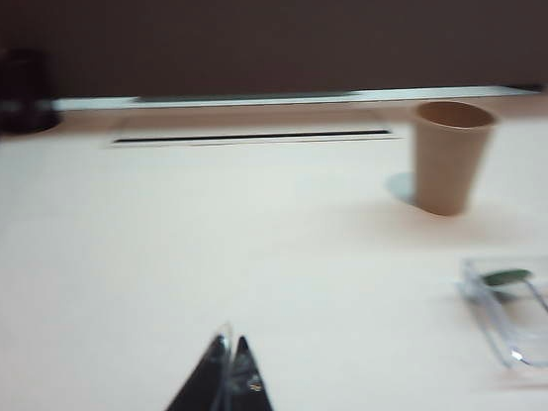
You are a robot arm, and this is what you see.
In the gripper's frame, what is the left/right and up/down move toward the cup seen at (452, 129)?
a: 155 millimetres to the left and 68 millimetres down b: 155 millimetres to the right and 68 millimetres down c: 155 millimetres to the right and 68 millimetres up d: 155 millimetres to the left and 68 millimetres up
b
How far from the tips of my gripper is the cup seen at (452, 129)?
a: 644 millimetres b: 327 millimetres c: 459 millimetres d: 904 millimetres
b
